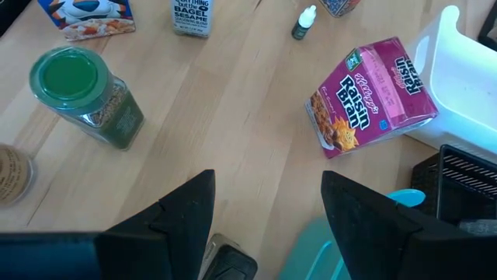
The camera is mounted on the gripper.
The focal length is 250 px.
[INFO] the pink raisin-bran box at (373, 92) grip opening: 7 centimeters
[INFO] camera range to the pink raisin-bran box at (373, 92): 19 centimeters
